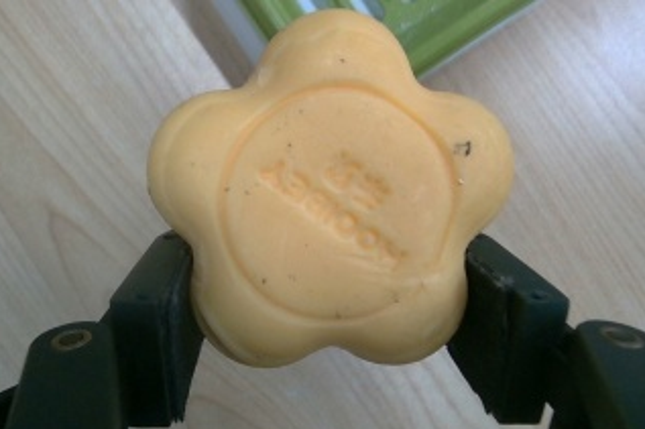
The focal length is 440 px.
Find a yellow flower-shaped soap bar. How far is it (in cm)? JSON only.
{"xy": [332, 169], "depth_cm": 6.8}
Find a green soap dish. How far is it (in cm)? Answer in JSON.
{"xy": [436, 25], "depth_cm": 12.2}
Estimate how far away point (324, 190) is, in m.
0.069
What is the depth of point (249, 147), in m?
0.068
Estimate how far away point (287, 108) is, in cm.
6.7
